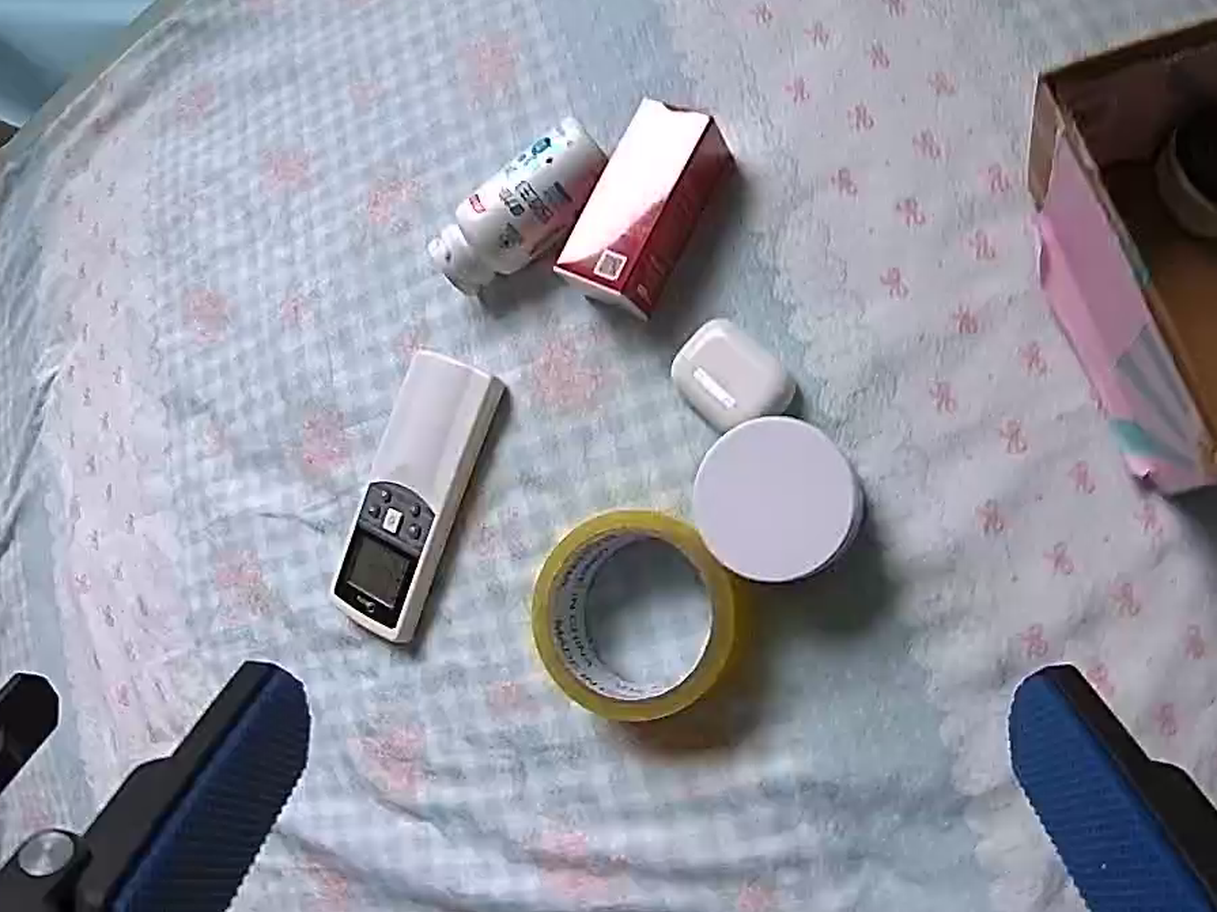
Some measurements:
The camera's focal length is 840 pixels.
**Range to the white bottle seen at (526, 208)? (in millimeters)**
420 millimeters

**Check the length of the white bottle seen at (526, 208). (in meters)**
0.106 meters

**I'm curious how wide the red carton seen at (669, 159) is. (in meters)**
0.053 meters

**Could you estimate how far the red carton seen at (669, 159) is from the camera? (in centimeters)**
40.1 centimeters

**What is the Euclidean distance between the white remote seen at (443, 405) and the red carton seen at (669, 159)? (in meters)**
0.176 meters

